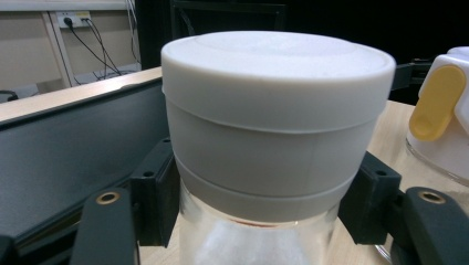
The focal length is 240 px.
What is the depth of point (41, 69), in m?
1.260
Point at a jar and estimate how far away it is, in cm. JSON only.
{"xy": [277, 133], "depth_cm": 5.0}
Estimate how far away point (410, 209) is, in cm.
6.2
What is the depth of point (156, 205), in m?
0.072
